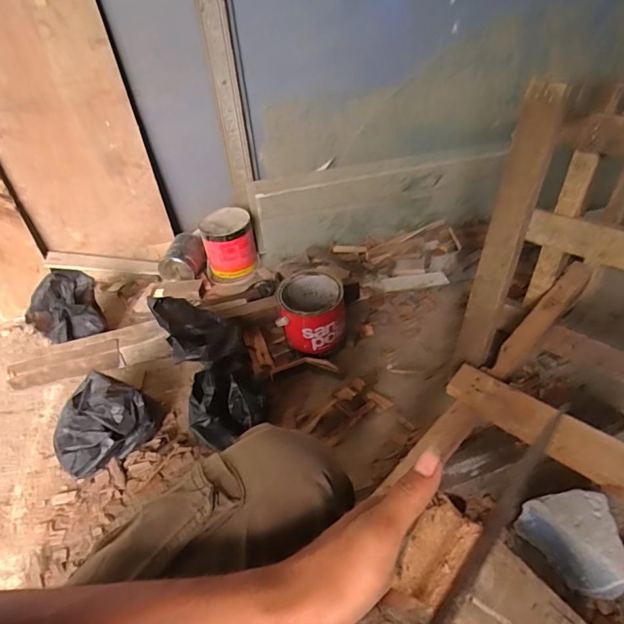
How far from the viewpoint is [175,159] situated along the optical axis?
1401 millimetres

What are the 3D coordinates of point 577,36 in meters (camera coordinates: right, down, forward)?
(0.817, -0.847, 1.399)

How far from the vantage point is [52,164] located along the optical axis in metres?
1.270

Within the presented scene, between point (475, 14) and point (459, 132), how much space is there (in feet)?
1.071

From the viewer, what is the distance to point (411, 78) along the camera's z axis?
1407mm

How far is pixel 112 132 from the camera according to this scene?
1.263m

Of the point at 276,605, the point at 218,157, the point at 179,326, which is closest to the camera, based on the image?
the point at 276,605

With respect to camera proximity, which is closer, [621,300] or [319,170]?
[621,300]

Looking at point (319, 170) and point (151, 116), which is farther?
point (319, 170)

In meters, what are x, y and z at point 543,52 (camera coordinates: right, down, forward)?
(0.707, -0.791, 1.389)

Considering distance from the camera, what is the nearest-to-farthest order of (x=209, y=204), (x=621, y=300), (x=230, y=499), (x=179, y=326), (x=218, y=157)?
(x=230, y=499)
(x=179, y=326)
(x=621, y=300)
(x=218, y=157)
(x=209, y=204)

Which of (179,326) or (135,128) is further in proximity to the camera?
(135,128)

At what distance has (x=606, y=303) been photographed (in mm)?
1126

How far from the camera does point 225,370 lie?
89.5 cm

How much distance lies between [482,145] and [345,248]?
55.6 cm

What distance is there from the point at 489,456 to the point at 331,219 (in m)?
0.867

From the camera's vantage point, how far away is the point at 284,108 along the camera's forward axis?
138.1 centimetres

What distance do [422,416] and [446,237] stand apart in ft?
2.308

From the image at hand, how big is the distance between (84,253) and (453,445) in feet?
3.888

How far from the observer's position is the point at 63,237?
1349 millimetres

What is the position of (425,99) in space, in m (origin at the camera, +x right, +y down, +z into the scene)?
(0.353, -0.663, 1.422)

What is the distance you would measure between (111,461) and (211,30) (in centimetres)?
108.7

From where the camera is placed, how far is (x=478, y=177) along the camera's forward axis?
144.8cm
